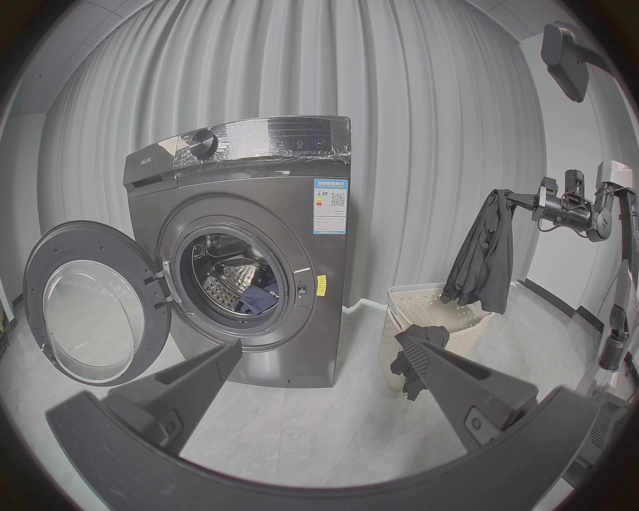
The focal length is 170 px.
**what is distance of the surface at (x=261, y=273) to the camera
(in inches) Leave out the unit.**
28.4

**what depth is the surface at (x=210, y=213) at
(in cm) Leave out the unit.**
34.2

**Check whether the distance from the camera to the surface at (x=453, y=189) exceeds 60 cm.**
yes

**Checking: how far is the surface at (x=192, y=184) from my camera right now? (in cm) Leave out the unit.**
30.6

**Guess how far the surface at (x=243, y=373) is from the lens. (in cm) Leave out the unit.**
52.2

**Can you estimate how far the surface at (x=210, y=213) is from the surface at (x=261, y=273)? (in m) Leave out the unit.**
0.417

